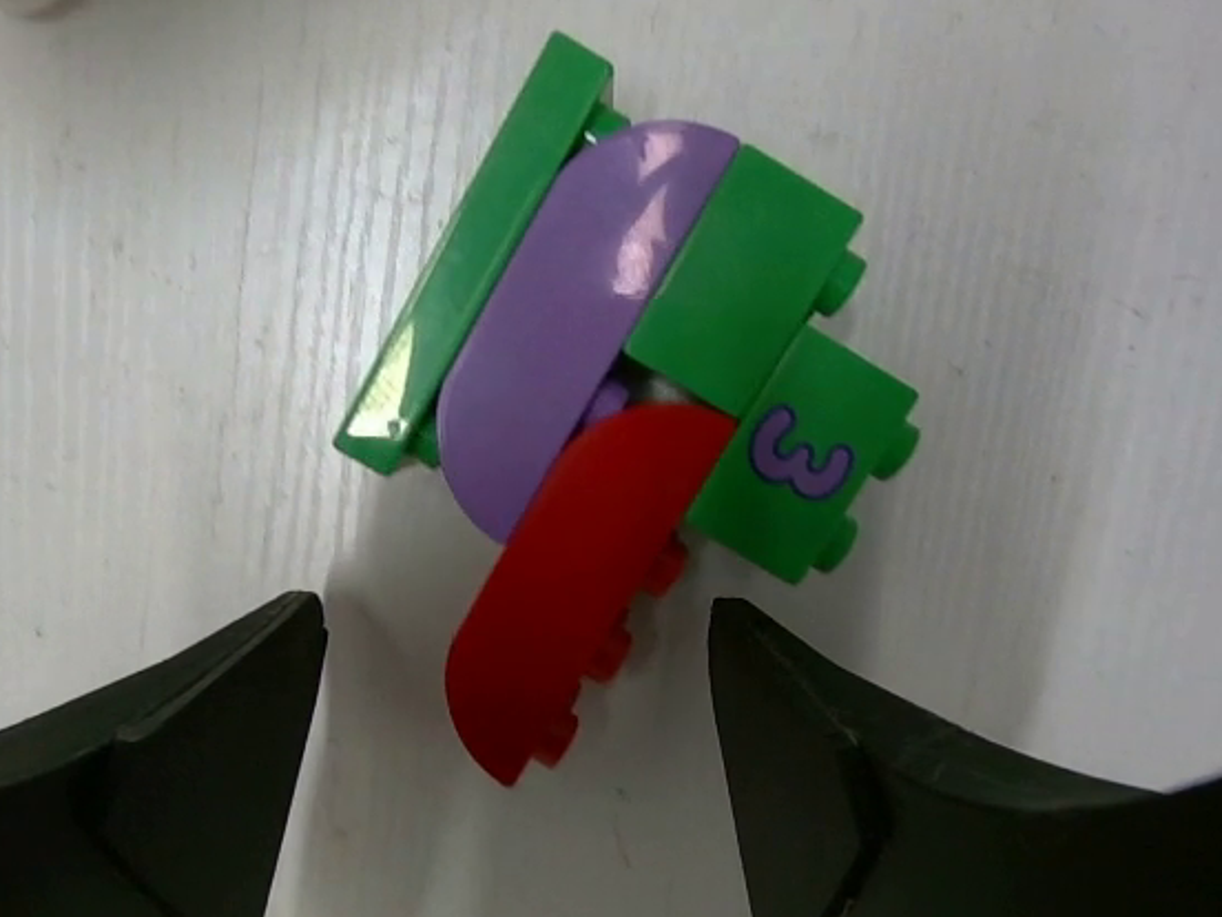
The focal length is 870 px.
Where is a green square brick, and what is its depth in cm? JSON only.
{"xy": [764, 262], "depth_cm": 11.5}
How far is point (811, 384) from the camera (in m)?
0.118
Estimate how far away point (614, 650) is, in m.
0.131
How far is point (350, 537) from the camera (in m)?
0.157
